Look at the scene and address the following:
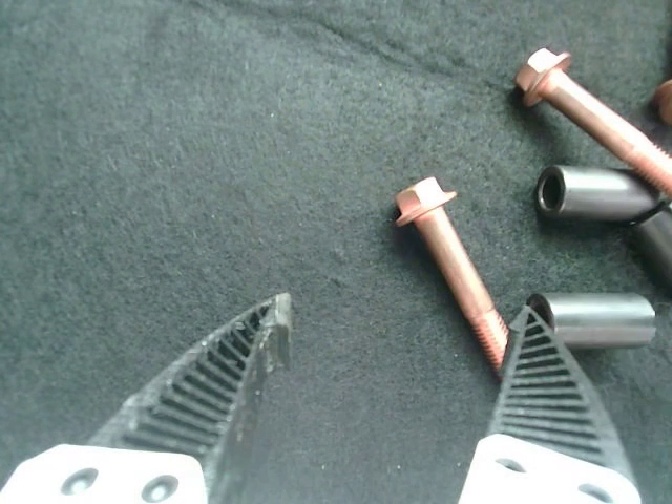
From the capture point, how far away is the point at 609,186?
15.0 centimetres

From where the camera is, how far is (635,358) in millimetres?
162

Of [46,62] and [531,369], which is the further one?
[46,62]

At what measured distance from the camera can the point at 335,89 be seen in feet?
0.553

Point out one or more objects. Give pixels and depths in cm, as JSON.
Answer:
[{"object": "copper bolt", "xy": [450, 268], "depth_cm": 15.1}, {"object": "dark sleeve", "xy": [599, 318], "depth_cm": 14.5}]

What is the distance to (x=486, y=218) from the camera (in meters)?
0.165

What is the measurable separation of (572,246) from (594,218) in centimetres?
1.3

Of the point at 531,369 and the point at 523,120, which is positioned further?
the point at 523,120

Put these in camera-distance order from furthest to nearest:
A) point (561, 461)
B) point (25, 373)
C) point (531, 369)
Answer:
1. point (25, 373)
2. point (531, 369)
3. point (561, 461)

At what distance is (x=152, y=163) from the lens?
0.157 meters

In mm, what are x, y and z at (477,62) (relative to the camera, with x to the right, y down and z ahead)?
(55, -68, 177)

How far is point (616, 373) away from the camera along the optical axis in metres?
0.161

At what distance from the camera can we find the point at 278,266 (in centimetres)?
15.5

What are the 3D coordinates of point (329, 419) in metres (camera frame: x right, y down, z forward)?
(0.001, 0.054, 0.147)

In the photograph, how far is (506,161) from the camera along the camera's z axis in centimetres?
17.0

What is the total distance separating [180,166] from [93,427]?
8.4cm

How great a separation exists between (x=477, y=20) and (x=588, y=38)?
0.147 feet

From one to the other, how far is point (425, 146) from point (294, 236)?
0.057 m
